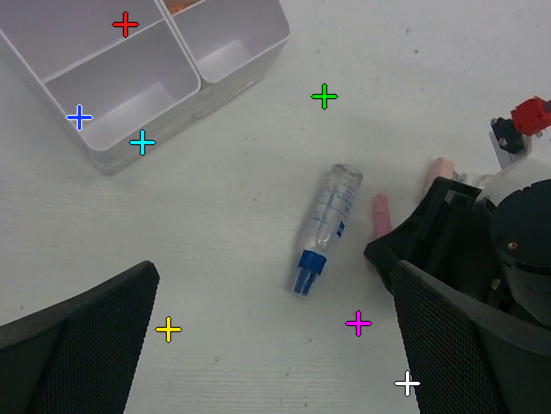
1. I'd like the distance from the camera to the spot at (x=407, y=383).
About 38.3 centimeters.
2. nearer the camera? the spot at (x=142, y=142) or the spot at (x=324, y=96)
The spot at (x=142, y=142).
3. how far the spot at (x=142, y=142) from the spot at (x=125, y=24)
About 10.4 centimeters.
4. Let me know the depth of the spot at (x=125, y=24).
About 33.5 centimeters.
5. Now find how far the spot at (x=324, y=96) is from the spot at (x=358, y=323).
About 23.4 centimeters.
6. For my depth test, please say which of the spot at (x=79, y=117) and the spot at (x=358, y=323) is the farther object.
The spot at (x=358, y=323).
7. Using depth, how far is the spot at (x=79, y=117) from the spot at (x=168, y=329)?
About 18.4 centimeters.
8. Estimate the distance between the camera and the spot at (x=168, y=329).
About 33.0 centimeters.
